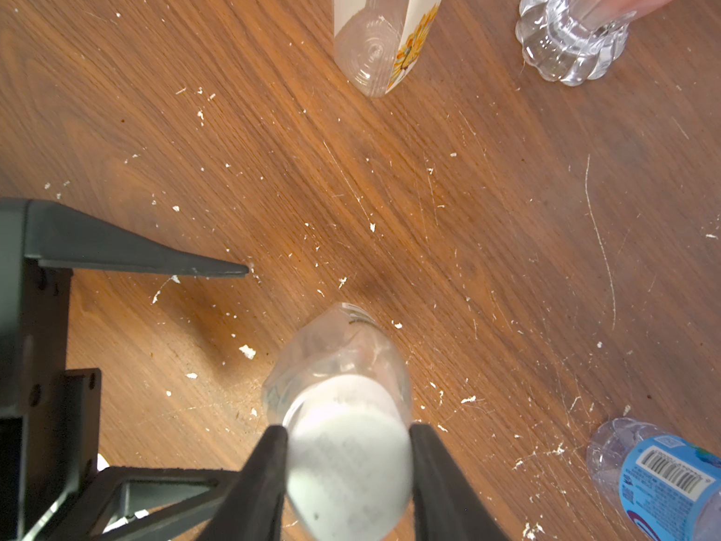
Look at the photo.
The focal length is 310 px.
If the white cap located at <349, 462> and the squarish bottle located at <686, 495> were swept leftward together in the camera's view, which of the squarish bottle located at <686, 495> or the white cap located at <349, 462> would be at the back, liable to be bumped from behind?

The squarish bottle.

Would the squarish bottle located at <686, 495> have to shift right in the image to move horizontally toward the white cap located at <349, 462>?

No.

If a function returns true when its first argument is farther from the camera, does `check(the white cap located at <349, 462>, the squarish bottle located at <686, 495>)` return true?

No.

